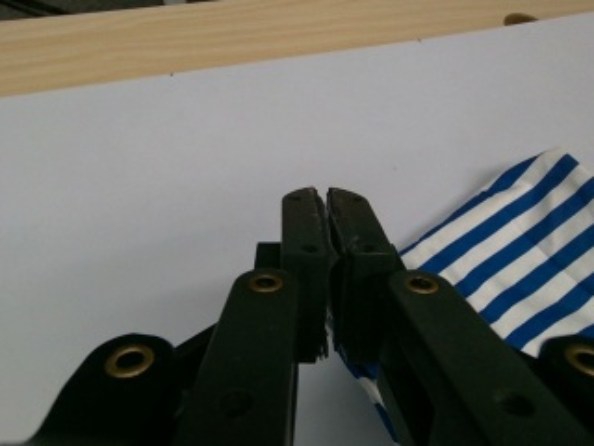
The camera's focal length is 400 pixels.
In the real scene, point x=498, y=136 and point x=182, y=67 are separated by 238 mm, point to point.
The camera sees point x=500, y=235 at a depth of 237 mm.
Point x=333, y=400 is at a depth of 193 mm.
Looking at point x=119, y=365 and point x=166, y=110, the one further back is point x=166, y=110.
